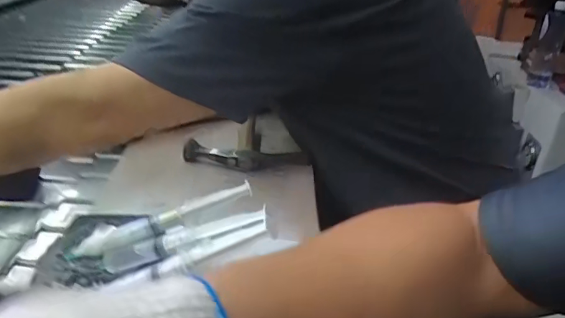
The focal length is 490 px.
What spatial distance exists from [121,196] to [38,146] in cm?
16.6

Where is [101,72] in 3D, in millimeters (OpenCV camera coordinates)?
(-176, -84, 475)

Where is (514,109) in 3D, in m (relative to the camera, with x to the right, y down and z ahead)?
(0.635, -0.136, 1.340)

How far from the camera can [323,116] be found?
62.5 cm

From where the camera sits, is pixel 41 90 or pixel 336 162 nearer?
pixel 41 90

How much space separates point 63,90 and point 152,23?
1533 mm

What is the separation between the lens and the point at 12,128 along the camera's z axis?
48.8cm

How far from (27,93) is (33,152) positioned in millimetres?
69

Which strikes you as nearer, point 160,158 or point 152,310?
point 152,310

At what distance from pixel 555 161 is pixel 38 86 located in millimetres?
1259

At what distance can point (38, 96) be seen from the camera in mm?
468

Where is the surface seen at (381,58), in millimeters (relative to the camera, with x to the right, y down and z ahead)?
(113, -115, 559)

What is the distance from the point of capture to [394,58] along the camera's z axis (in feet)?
1.81

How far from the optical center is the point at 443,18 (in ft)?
2.34

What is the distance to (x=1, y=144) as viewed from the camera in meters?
0.50

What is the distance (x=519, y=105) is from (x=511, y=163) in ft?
2.49

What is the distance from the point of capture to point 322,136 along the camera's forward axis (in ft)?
2.06

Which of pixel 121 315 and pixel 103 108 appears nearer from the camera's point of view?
pixel 121 315

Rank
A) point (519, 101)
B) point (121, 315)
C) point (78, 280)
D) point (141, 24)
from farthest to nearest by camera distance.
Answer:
point (141, 24)
point (519, 101)
point (78, 280)
point (121, 315)

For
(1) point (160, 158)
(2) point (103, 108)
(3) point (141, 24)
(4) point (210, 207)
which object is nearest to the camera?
(4) point (210, 207)

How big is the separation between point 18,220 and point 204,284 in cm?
53.2

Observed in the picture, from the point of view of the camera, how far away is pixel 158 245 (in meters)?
0.37

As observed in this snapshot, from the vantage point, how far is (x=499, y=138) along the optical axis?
680mm
